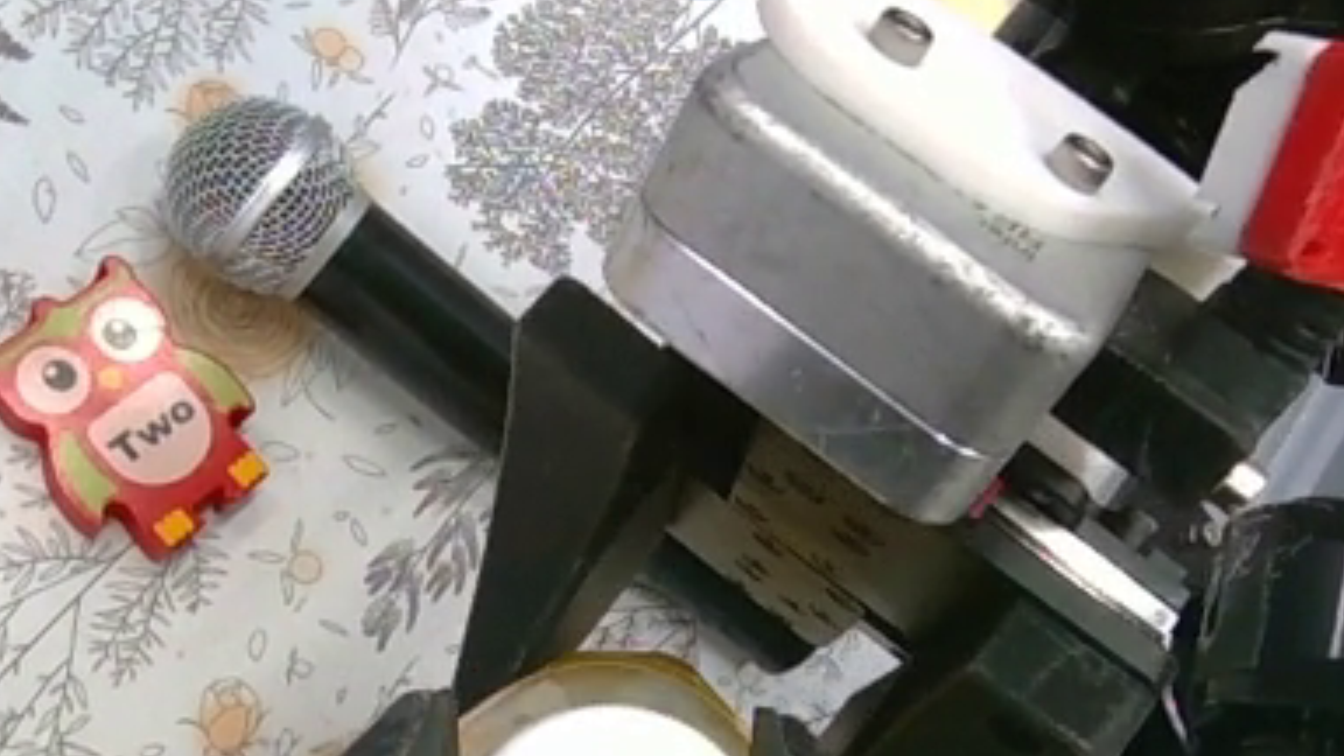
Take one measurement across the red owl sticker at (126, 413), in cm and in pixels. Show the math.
Actual span: about 6.7 cm
Edge pixels: (43, 299), (202, 516)
Apparent span = sqrt((202 - 43)^2 + (516 - 299)^2) = 269 px
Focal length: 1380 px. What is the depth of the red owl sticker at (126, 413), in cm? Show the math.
Distance from the camera = focal length * actual span / apparent span = 1380 * 6.7 / 269 = 34.4 cm
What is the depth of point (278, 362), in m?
0.391
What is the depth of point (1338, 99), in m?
0.114
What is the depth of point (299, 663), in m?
0.381
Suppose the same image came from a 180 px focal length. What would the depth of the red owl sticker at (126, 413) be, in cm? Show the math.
Distance from the camera = focal length * actual span / apparent span = 180 * 6.7 / 269 = 4.5 cm
